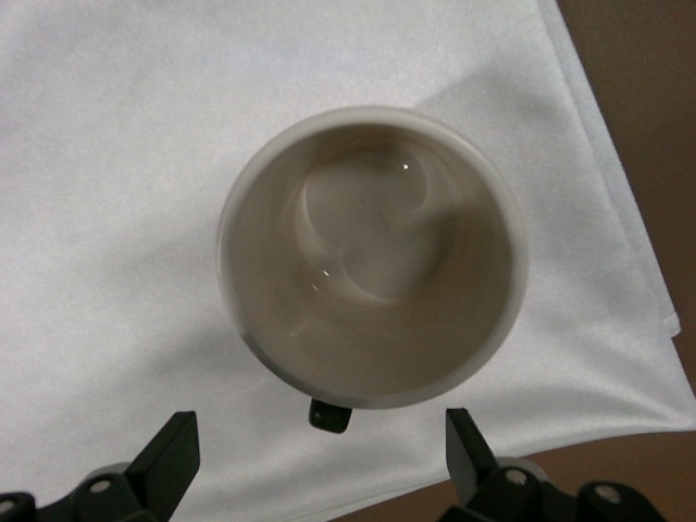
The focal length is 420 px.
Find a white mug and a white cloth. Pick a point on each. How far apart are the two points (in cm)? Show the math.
White mug: pixel (373, 238), depth: about 20.9 cm
White cloth: pixel (138, 103), depth: about 20.6 cm
Gap across the image: about 13.3 cm
Depth gap = 20.9 - 20.6 = 0.3 cm
Total distance = sqrt(gap across the image^2 + depth gap^2) = sqrt(13.3^2 + 0.3^2) = 13.3 cm
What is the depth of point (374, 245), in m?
0.209
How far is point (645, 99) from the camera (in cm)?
18.2
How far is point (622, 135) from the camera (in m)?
0.186
